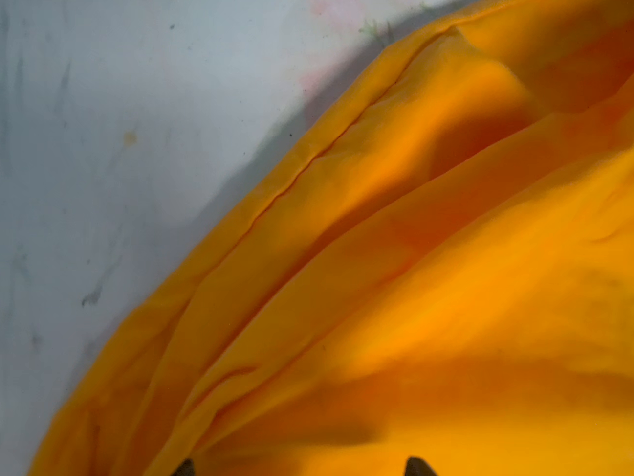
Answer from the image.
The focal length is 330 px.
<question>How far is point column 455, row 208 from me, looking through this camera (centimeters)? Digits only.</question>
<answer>13.7</answer>
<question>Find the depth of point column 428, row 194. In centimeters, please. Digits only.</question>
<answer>13.8</answer>
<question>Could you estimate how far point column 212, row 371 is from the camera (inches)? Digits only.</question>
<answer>4.3</answer>
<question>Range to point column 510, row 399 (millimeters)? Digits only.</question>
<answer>137</answer>
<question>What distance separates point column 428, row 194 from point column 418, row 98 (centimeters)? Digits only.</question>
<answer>3.9</answer>
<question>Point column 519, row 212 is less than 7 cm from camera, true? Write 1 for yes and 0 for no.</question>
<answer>0</answer>
